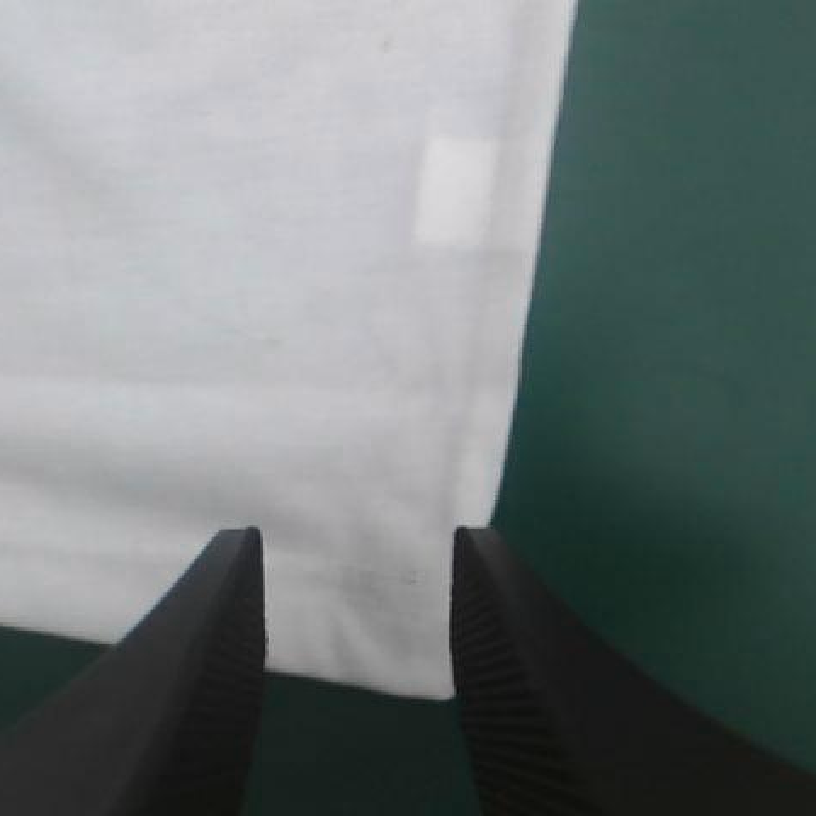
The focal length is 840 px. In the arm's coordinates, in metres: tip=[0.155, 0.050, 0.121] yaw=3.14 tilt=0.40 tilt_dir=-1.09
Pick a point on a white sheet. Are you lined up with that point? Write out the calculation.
White sheet: at (164, 272)
Going straight down, the gripper lands at: (387, 536)
Gap right in the image ≈ -0.045 m
Gap up in the image ≈ 0.050 m
Image right, in the arm's axes = (cos(yaw), sin(yaw)) = (cos(3.14), sin(3.14)) = (-1.000, 0.002)
Image up, in the arm's axes = (-sin(yaw), cos(yaw)) = (-0.002, -1.000)
Move = gap right × image right + gap up × image up = -0.045 × (-1.000, 0.002) + 0.050 × (-0.002, -1.000) = (0.045, -0.050) m
Goal = tip + move = (0.155, 0.050) + (0.045, -0.050) = (0.200, 0.000) m
Distance to move = √(0.045² + (-0.050)²) = 0.067 m
Lined up (within 0.02 m)? 0.067 ≥ 0.02, so no
